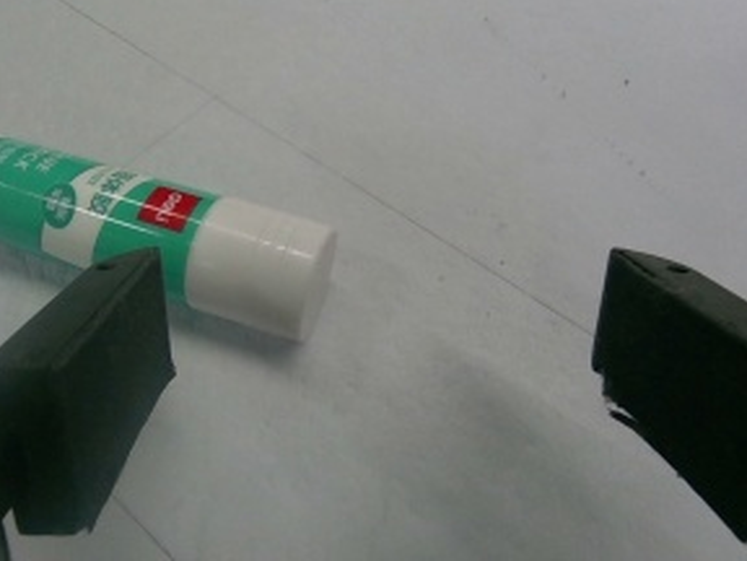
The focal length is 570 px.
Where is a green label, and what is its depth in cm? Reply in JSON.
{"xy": [81, 211], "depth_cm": 11.9}
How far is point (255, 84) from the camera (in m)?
0.175
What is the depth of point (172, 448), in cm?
11.8
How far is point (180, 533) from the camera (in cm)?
10.9
